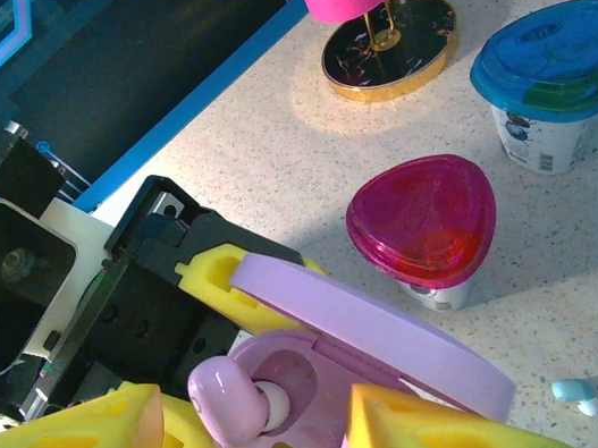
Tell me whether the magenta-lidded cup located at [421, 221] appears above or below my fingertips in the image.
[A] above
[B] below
[A] above
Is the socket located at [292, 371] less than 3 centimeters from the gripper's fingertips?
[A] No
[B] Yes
[B] Yes
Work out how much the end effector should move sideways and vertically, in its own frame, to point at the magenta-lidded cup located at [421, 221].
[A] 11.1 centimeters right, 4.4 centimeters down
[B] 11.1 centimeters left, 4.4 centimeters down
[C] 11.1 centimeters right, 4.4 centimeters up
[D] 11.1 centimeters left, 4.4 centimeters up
[A] 11.1 centimeters right, 4.4 centimeters down
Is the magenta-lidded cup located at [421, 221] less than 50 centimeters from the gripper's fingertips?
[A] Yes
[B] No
[A] Yes
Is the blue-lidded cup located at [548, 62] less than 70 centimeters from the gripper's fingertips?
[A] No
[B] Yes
[B] Yes
